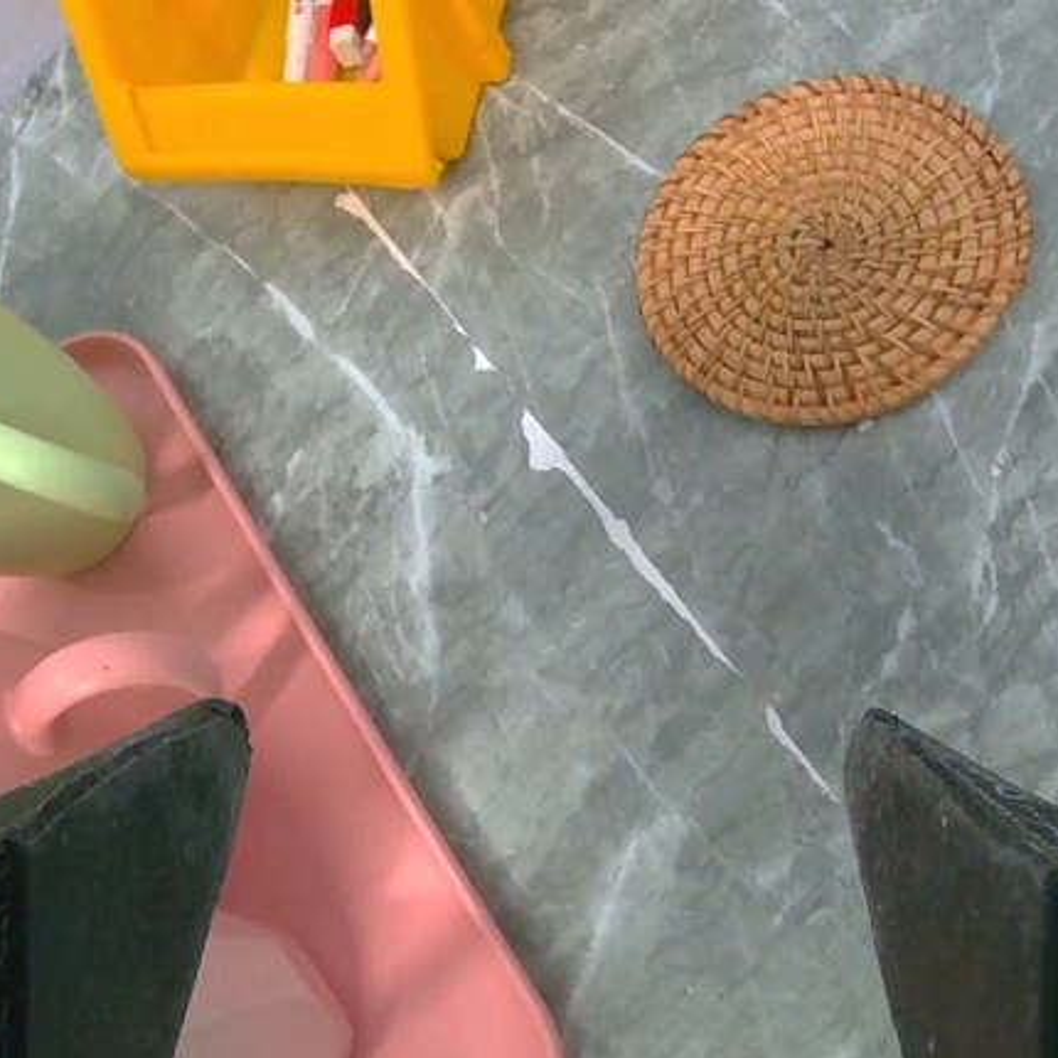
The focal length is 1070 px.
Would the gripper, opening to 16 centimeters, be wide enough for the woven-textured disc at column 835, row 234? (Y/N)
Answer: Y
Determine if the woven-textured disc sits right or left of the pink tray at column 350, row 879 in the picture.
Answer: right
On the image's horizontal axis, does the woven-textured disc fall left or right of the yellow bin at column 205, row 116?
Answer: right
